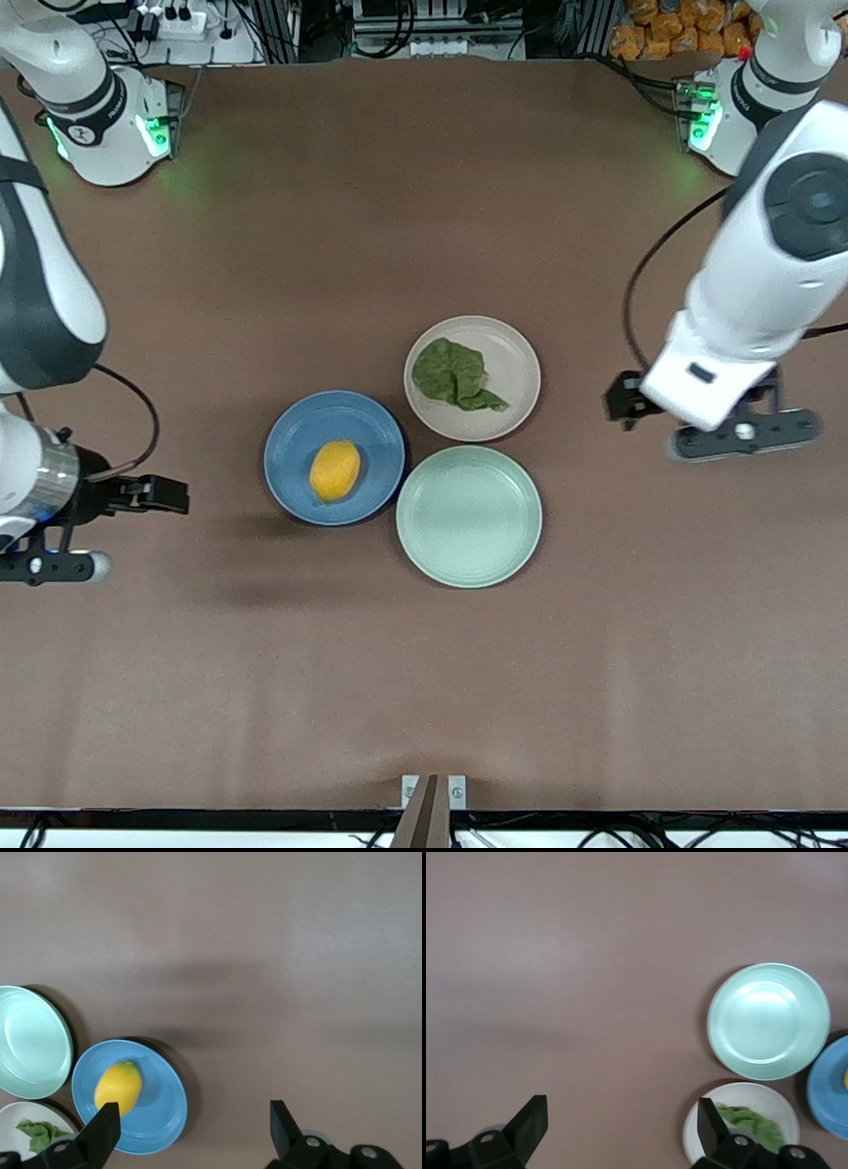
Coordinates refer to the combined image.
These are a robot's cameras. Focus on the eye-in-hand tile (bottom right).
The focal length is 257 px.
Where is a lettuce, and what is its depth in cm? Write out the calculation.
Location: (753, 1124)
Edge pixels: (745, 1131), (758, 1113)
Span in pixels = √((758 − 745)² + (1131 − 1113)²) = 22 px
Physical span ≈ 3.9 cm
Distance = focal length × physical span ÷ span in pixels = 257 × 3.9 ÷ 22 = 45.6 cm
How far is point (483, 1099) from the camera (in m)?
0.476
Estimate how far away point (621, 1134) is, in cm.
47.9
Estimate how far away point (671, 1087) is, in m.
0.467
